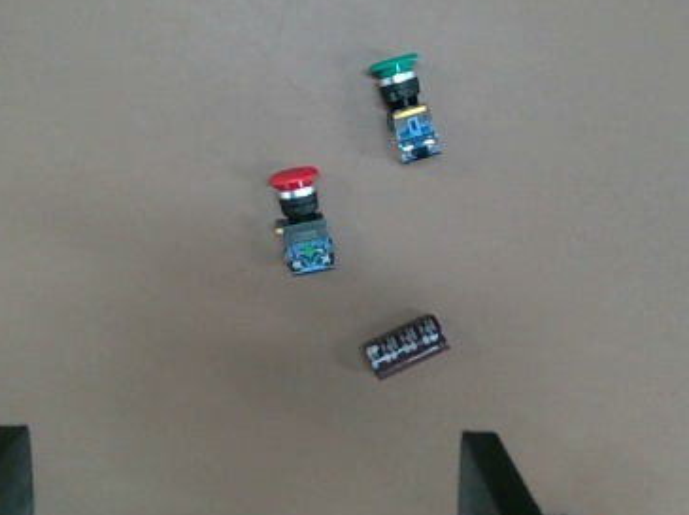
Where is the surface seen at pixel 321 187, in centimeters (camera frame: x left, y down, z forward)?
(1.8, -5.6, 57.4)

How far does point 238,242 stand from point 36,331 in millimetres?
179

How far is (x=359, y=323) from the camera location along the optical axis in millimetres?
599

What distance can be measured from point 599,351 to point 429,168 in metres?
0.207

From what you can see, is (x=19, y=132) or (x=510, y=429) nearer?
(x=19, y=132)

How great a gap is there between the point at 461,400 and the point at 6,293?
0.378 metres

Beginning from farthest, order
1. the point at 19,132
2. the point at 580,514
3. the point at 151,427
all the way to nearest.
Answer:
the point at 580,514
the point at 151,427
the point at 19,132

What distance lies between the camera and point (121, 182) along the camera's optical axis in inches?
22.12

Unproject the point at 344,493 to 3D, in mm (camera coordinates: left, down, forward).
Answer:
(1, 194, 628)

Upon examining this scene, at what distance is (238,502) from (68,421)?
0.155 metres

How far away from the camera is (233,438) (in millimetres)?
611

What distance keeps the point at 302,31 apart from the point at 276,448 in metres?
0.338

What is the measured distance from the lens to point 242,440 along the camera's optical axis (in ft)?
2.009

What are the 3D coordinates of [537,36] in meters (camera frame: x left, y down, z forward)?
(-0.149, -0.172, 0.562)

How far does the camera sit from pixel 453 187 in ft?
1.909

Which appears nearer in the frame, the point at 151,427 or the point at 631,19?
the point at 631,19

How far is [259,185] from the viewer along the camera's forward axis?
570 mm

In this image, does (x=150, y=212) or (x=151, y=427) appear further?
(x=151, y=427)

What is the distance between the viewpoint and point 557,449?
2.077 feet

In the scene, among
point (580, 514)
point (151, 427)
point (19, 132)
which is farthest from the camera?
point (580, 514)

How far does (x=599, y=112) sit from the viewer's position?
578 millimetres

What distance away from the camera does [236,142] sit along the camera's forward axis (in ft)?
1.844

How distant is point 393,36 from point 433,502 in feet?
1.259
